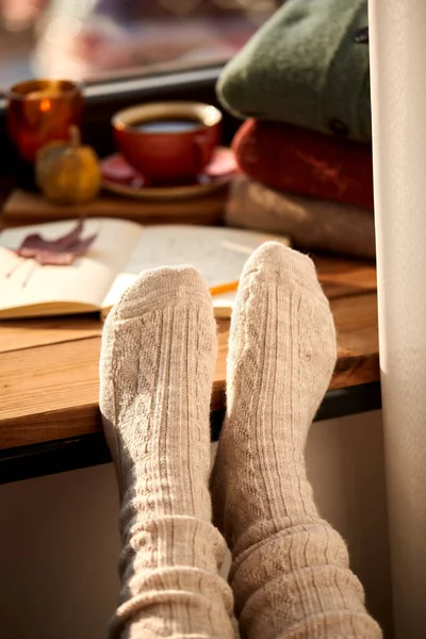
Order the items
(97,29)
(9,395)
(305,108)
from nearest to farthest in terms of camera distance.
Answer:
(9,395) → (305,108) → (97,29)

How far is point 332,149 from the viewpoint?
1.08 m

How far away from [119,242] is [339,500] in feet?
1.31

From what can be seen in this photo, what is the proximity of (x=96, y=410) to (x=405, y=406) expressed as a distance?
28 cm

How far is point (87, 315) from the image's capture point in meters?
1.02

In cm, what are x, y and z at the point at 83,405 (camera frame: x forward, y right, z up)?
(87, -12, -8)

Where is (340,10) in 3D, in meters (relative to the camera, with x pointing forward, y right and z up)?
(1.06, 0.15, 0.35)

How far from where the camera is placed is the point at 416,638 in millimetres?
893

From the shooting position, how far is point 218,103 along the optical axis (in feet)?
4.71

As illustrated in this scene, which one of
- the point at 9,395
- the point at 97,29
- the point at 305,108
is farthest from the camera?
the point at 97,29

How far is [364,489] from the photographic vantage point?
1.05 meters

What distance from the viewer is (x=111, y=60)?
1.83 m

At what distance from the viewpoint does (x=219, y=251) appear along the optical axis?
110cm

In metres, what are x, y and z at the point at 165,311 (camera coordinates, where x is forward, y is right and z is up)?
(0.87, -0.04, 0.01)

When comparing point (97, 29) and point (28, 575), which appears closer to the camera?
point (28, 575)

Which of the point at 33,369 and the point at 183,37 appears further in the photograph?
the point at 183,37

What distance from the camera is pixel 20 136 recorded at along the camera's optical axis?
4.14 ft

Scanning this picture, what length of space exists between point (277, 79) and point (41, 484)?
52cm

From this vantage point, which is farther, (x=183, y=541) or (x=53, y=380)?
(x=53, y=380)

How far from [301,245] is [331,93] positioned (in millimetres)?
205

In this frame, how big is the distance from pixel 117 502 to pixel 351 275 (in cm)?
37

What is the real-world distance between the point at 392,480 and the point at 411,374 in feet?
0.41

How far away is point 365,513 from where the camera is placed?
1.06 m
